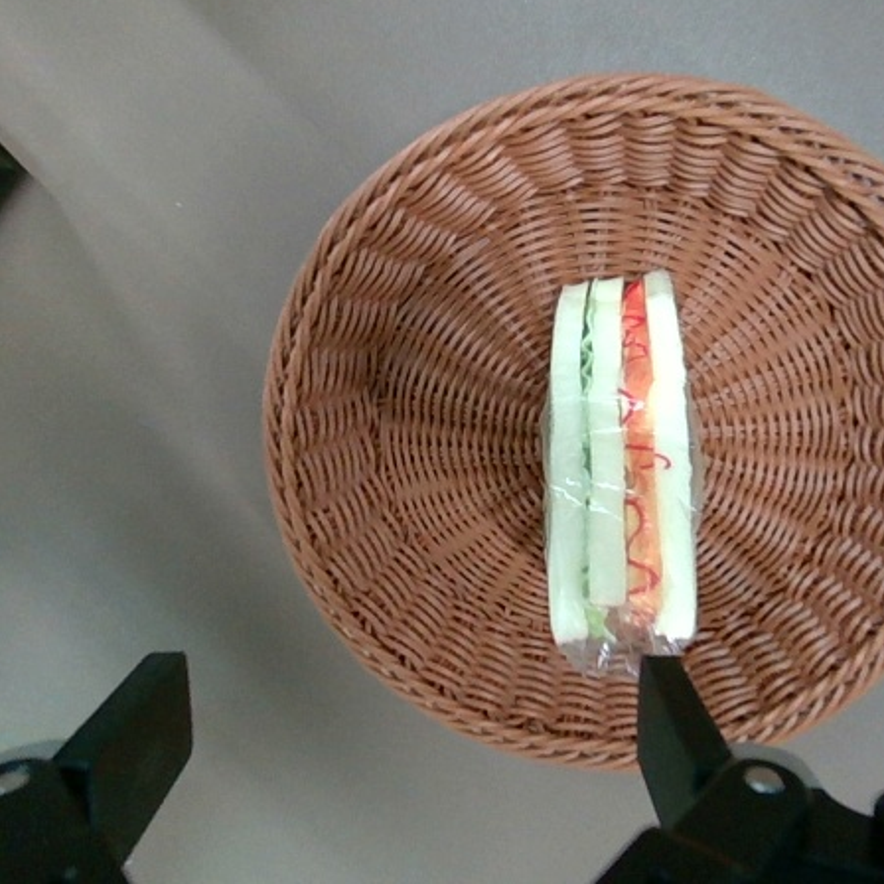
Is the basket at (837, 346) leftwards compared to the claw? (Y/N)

N

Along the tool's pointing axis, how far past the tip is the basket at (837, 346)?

It's 17.6 cm.

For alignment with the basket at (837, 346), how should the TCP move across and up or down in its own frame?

It's 16.9 cm to the right and 5.6 cm up in the gripper's frame.

